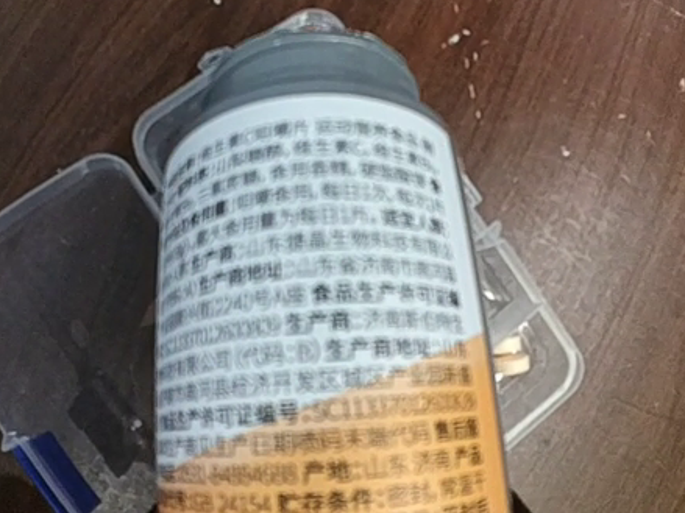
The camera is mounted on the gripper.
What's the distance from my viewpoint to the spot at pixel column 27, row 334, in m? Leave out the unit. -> 0.136
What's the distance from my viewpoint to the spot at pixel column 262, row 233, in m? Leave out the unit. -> 0.061
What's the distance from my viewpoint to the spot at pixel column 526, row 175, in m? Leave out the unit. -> 0.152
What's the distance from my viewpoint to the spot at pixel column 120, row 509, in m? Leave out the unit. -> 0.135
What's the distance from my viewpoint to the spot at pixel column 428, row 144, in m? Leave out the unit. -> 0.072
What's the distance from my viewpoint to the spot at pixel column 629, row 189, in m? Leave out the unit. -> 0.156
